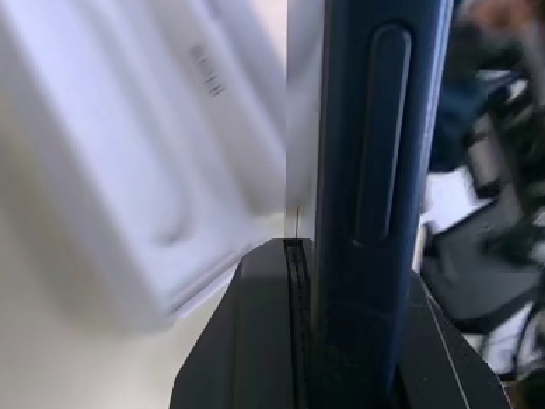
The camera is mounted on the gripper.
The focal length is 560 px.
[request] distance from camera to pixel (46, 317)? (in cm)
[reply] ~17.3 cm
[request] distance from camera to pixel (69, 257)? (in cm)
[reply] ~18.8 cm
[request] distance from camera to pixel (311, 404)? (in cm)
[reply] ~6.0 cm
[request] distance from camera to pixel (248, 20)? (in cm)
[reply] ~36.3 cm
